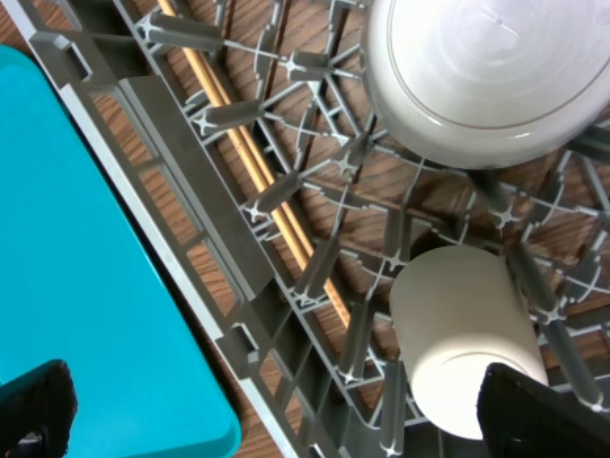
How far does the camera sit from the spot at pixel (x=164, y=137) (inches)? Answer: Somewhere near 10.2 in.
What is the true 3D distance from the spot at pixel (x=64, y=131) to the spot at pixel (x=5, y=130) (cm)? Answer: Looks like 6.3 cm.
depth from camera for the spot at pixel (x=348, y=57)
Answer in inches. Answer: Approximately 10.2 in.
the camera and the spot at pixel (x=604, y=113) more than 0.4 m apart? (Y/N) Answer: N
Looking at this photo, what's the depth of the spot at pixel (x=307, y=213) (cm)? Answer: The spot at pixel (x=307, y=213) sits about 30.2 cm away.
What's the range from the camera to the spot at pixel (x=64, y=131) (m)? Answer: That's 0.336 m.
